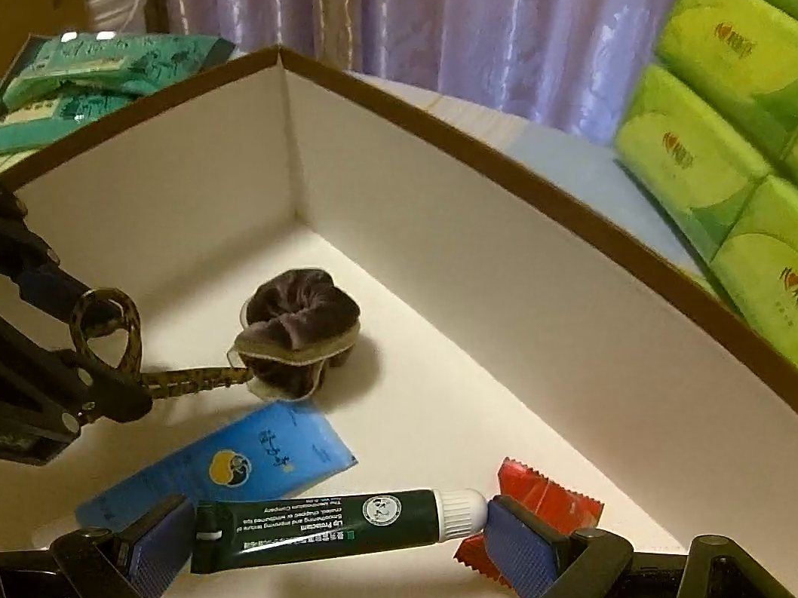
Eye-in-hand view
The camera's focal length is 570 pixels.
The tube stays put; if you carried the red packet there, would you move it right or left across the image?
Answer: left
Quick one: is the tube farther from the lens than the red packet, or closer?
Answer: closer
